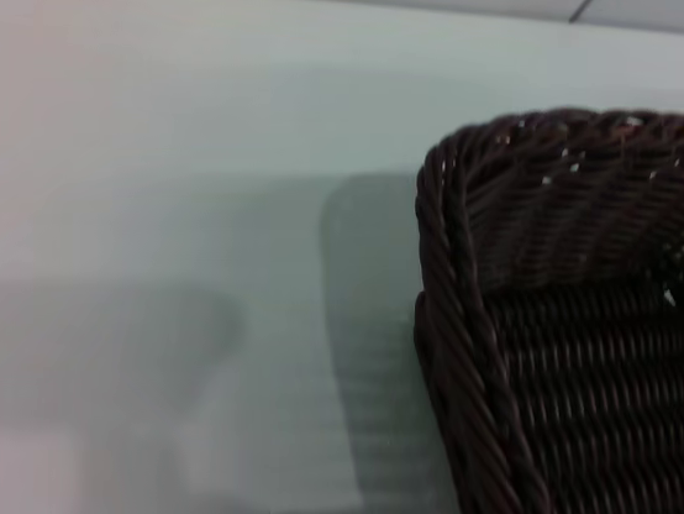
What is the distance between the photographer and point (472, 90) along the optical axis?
415 millimetres

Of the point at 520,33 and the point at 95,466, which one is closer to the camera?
the point at 95,466

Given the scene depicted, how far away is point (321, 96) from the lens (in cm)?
38.0

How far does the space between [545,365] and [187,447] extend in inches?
6.50

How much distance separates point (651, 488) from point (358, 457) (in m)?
0.135

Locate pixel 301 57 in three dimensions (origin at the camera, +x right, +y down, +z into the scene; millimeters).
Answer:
(-20, -102, 387)

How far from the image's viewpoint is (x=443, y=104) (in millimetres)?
404

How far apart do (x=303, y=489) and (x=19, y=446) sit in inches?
4.09

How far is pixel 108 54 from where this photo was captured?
1.151 feet

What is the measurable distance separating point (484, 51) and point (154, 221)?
0.221 metres

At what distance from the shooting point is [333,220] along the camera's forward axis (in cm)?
34.8

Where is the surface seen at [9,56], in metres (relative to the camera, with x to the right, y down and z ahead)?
(-0.145, -0.088, 0.334)

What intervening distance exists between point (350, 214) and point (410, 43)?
12.0 centimetres

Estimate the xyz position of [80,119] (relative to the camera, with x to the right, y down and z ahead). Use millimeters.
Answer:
(-113, -60, 331)

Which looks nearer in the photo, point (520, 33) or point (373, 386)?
point (373, 386)

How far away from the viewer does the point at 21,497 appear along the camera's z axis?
0.260 metres

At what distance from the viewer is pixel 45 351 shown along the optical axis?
0.283 metres

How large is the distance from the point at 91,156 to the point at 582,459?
249 mm

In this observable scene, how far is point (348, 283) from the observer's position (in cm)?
33.5

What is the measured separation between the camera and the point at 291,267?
33.0 cm
